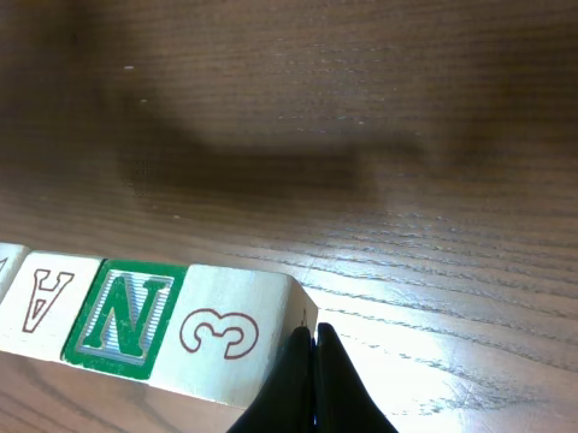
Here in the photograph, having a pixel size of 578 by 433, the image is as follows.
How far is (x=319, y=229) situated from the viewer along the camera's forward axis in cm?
16.6

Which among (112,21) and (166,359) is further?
(112,21)

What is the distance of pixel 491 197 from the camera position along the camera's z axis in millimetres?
140

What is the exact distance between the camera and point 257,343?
0.09m

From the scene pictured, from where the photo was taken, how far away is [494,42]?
0.13 meters

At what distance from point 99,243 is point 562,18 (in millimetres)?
227

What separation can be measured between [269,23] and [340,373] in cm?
14.4

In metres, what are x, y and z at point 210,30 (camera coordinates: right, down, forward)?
(-0.034, -0.082, 0.172)

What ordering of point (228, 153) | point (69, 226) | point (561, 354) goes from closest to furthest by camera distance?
point (561, 354) < point (228, 153) < point (69, 226)

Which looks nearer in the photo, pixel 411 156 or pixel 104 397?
pixel 411 156

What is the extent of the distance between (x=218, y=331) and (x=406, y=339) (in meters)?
0.10

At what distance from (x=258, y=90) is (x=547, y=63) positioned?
108 millimetres

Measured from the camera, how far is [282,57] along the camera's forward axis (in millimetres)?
162

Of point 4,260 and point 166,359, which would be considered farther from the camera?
point 4,260

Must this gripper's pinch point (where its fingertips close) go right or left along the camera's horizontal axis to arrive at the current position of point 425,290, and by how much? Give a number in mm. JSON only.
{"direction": "right", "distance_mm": 51}

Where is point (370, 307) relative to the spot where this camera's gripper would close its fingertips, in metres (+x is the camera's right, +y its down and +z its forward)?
(0.031, 0.004, 0.068)

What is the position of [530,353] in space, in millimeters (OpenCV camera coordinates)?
(91, 52, 143)

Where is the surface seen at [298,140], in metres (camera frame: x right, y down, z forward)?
(0.004, -0.032, 0.164)

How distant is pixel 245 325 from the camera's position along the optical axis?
90mm

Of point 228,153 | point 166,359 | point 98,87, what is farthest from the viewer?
point 98,87

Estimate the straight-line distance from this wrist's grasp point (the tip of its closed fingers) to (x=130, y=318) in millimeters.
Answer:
44

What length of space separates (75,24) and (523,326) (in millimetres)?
245

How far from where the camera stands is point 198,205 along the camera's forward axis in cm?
18.7

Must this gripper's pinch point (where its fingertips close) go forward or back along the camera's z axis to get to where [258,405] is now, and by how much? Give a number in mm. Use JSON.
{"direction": "back", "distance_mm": 35}

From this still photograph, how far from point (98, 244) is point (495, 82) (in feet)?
0.66

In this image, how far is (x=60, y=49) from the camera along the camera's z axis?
20.4 cm

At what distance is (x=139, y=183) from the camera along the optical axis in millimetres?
198
